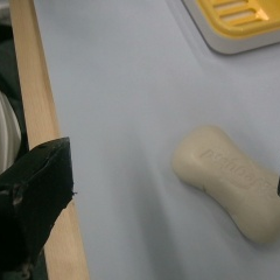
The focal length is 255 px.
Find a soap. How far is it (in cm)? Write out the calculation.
Pixel: (232, 180)
Endpoints: (219, 203), (255, 162)
Apparent size = sqrt((255 - 219)^2 + (203 - 162)^2) = 55 px
Physical size ≈ 3.8 cm
Depth = focal length * physical size / apparent size = 255 * 3.8 / 55 = 17.6 cm
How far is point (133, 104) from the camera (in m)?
0.232
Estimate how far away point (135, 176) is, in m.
0.203
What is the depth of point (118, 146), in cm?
21.4
